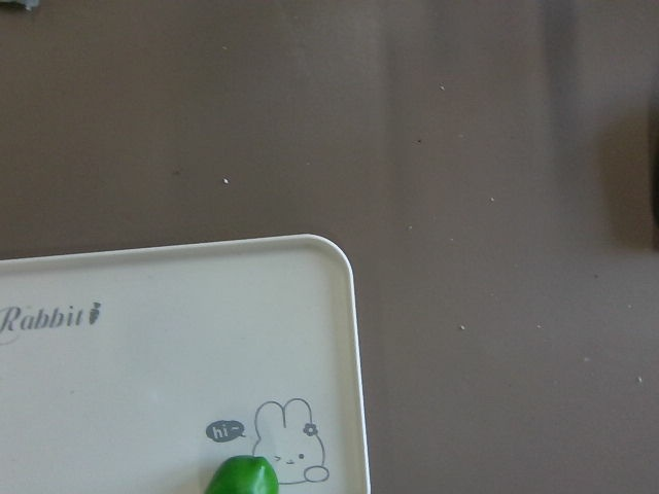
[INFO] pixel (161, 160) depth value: 36 centimetres
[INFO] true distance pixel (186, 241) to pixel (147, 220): 3 centimetres
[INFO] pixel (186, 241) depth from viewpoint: 36 centimetres
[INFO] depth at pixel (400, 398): 36 centimetres
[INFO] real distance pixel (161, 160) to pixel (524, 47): 29 centimetres
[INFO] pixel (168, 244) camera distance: 36 centimetres
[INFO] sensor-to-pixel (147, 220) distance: 36 centimetres
